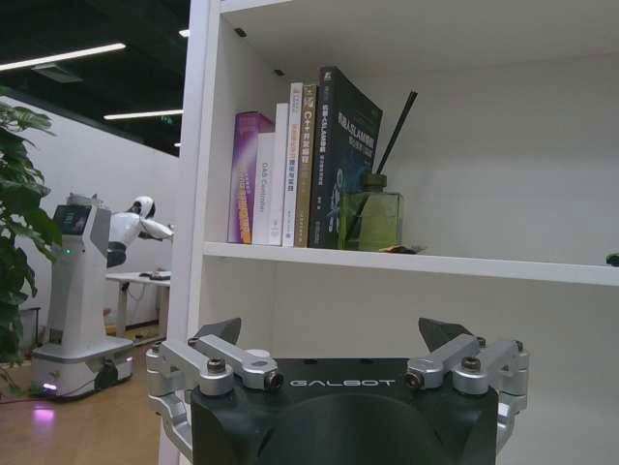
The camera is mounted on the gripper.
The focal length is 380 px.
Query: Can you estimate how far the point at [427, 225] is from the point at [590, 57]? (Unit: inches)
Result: They're about 13.7 in apart.
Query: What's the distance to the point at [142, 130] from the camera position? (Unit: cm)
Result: 680.8 cm or so.
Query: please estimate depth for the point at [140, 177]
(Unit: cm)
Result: The depth is 431.3 cm.
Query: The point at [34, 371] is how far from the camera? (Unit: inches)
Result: Looks like 93.0 in.
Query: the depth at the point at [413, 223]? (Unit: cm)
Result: The camera is 65.7 cm from the point at [413, 223].
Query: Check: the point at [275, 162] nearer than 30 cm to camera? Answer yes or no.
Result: No
